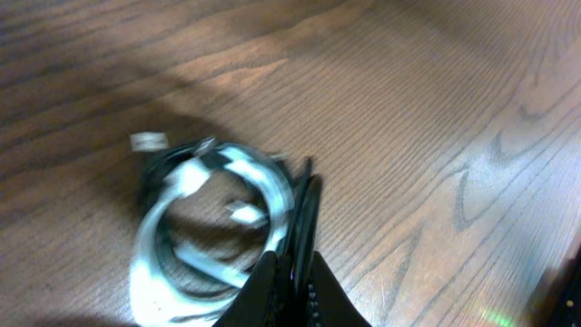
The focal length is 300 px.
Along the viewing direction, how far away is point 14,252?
About 145 mm from the camera.
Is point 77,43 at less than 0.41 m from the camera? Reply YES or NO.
YES
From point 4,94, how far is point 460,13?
Around 390 mm.
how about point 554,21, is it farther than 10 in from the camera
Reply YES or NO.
YES
